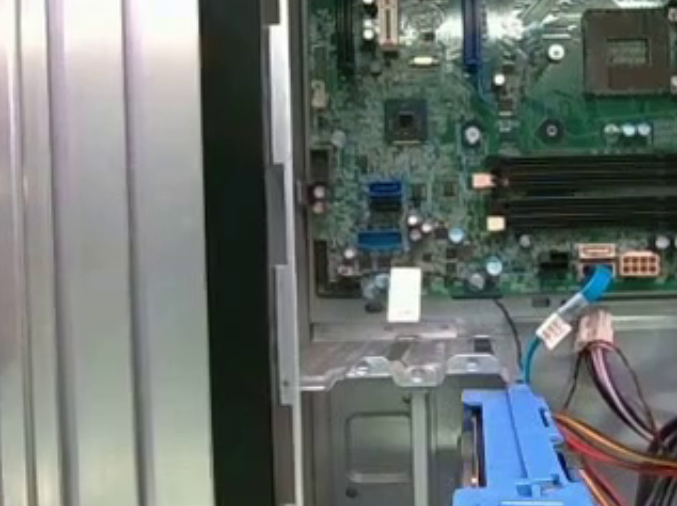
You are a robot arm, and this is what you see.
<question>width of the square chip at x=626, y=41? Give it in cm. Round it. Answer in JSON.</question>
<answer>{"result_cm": 4}</answer>
